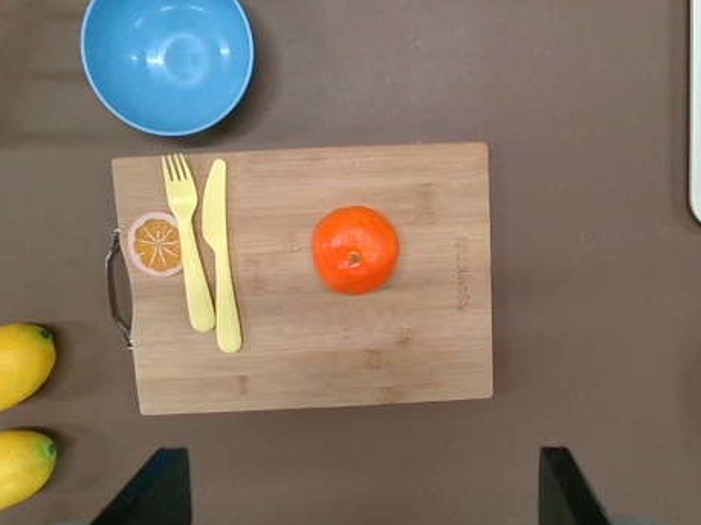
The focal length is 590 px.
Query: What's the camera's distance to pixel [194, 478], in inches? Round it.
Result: Somewhere near 23 in.
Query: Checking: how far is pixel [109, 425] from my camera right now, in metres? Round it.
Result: Roughly 0.59 m from the viewpoint.
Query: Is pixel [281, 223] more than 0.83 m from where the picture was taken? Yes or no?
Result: no
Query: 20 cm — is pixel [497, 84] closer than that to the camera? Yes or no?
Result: no
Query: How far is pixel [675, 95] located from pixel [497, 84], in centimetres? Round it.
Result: Close to 16 cm.
